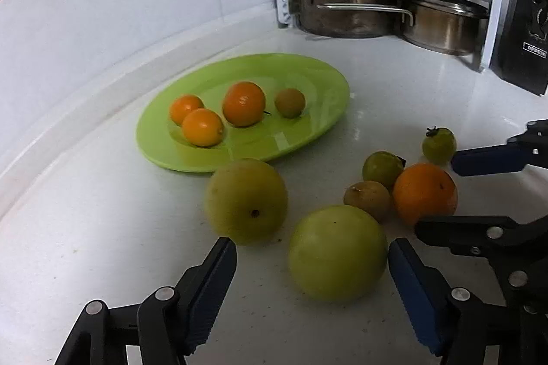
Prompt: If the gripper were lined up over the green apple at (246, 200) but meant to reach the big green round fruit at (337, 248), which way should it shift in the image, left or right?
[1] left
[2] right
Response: 2

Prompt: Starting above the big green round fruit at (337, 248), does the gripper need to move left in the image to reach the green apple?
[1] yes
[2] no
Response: 1

